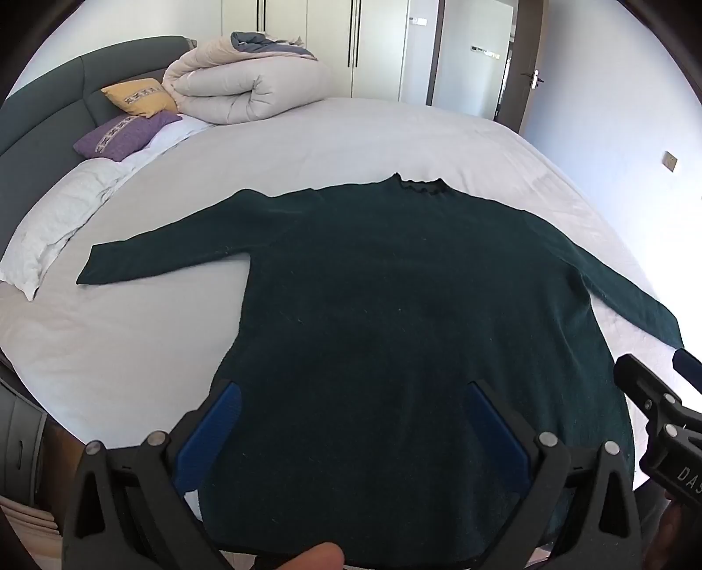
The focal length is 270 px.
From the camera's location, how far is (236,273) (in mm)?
317

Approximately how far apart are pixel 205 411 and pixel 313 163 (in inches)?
21.95

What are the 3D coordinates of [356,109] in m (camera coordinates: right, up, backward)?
(0.026, 0.829, -0.937)

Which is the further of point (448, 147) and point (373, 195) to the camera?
point (448, 147)

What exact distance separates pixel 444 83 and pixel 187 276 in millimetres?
3413

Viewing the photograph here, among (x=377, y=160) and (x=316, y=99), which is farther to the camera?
(x=316, y=99)

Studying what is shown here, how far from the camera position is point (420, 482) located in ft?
0.52

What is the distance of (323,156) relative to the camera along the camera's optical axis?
0.55 metres

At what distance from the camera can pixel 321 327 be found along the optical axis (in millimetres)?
241

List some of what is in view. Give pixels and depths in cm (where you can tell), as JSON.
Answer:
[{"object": "dark headboard", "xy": [48, 101]}, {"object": "rolled beige duvet", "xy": [246, 83], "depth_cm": 74.8}, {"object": "purple cushion", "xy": [125, 133]}, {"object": "yellow cushion", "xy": [135, 94]}, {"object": "white bed sheet", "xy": [306, 145], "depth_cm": 60.7}, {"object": "dark green long-sleeved sweater", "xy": [395, 307], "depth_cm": 26.0}]

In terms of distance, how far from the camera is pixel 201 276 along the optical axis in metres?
0.31

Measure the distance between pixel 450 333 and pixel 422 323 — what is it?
1.13 inches

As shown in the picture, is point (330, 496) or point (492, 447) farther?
point (330, 496)

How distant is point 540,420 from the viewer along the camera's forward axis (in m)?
0.18

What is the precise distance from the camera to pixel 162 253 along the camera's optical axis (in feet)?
1.10

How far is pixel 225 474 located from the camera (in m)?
0.16

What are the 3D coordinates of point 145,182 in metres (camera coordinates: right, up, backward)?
(-0.580, 0.340, -0.537)

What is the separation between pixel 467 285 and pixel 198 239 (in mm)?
371
